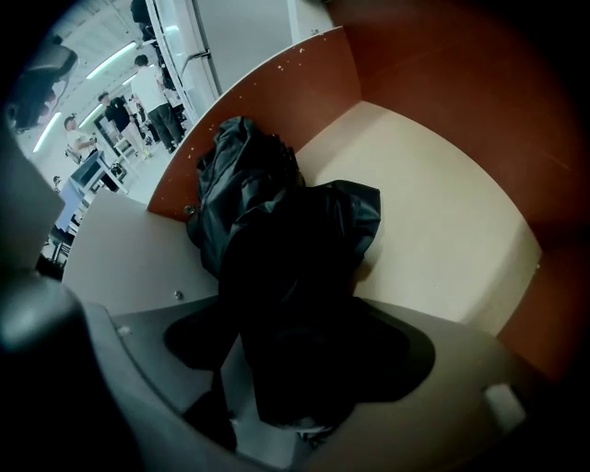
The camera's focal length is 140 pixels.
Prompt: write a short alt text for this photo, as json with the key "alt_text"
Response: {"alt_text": "fisheye view of crumpled shiny black material beside a pale surface with reddish-brown panels, with people standing in a bright room behind"}

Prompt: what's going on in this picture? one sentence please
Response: a wide-angle gripper camera looks down at a bunched-up piece of shiny black material by a beige surface with brown sides, while several people stand in a brightly lit room in the background.

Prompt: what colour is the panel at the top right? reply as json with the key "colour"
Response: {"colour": "reddish brown"}

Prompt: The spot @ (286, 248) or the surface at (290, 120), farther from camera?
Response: the surface at (290, 120)

